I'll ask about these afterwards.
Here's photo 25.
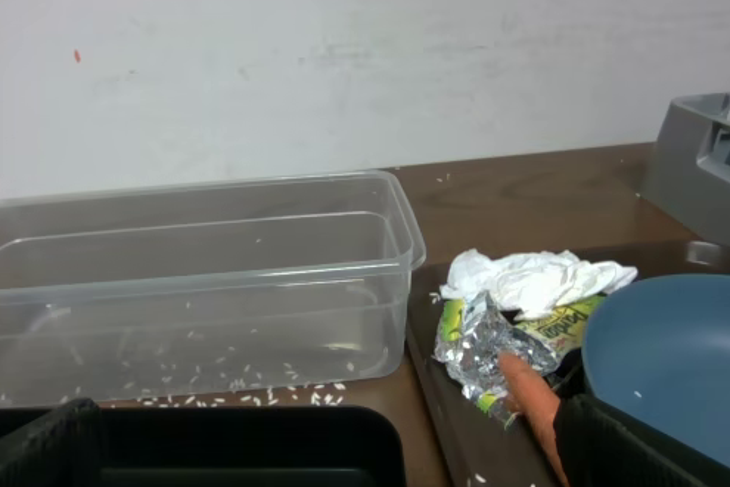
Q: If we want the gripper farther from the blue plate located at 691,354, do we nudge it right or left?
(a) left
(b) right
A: (a) left
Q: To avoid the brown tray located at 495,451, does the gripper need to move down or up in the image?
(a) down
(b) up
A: (b) up
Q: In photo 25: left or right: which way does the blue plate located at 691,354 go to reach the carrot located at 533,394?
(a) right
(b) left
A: (b) left
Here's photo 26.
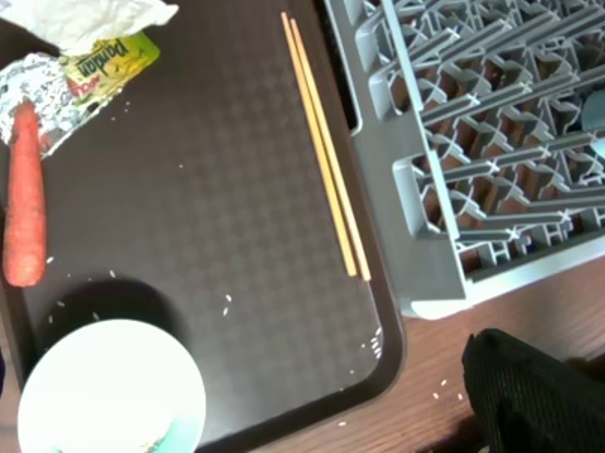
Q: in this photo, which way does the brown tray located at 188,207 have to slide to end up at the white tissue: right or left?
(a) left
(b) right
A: (a) left
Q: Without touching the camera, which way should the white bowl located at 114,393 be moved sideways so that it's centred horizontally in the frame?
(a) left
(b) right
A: (b) right
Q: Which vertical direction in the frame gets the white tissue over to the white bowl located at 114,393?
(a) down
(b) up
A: (a) down
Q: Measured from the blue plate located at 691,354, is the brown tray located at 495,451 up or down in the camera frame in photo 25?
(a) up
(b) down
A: (b) down
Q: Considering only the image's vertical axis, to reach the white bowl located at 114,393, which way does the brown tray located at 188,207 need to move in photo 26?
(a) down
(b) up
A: (a) down
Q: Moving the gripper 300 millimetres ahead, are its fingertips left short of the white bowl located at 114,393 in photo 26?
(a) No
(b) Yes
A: (a) No
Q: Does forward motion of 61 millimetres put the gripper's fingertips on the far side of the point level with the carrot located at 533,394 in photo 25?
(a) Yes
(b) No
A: (b) No
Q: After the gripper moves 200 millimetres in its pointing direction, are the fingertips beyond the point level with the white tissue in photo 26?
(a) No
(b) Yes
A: (a) No
